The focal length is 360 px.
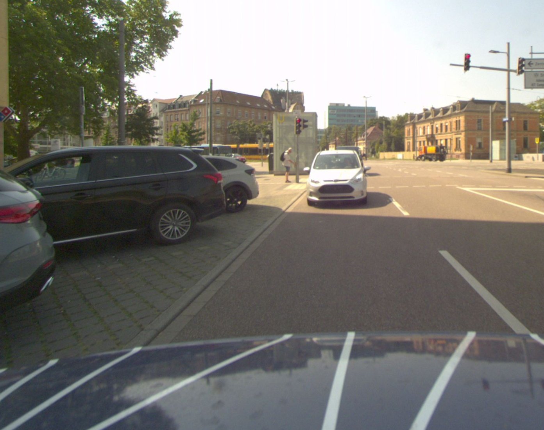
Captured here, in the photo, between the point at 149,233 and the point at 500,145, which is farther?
the point at 500,145

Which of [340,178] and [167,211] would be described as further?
[340,178]

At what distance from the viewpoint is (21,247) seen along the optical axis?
3.22 metres

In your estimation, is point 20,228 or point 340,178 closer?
point 20,228

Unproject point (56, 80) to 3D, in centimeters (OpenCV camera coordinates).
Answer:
(-1284, -851, 2445)

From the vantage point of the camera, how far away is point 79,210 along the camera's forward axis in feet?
19.1

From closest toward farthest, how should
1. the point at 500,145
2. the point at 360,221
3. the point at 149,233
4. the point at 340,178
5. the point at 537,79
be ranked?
the point at 149,233, the point at 360,221, the point at 340,178, the point at 537,79, the point at 500,145

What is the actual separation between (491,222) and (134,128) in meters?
27.7

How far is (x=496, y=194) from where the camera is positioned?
11042 mm

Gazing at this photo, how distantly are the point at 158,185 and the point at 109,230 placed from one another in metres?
0.93

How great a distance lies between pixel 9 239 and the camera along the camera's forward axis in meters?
3.21

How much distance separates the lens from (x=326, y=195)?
8998 mm

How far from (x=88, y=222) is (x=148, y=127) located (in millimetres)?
25011

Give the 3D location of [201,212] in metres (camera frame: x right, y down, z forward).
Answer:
(-1.11, -0.09, 6.68)

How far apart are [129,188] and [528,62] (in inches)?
703

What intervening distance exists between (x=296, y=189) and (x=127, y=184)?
9.29 meters

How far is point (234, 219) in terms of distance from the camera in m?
9.37

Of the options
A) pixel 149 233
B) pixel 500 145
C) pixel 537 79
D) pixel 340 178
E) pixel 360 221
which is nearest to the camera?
pixel 149 233

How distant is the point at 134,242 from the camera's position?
6.29 metres

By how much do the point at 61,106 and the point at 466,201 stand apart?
24210 mm

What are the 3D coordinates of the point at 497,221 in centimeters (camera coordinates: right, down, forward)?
(495, 20, 708)

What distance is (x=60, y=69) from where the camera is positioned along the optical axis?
23.9m

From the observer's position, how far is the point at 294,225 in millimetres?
8268
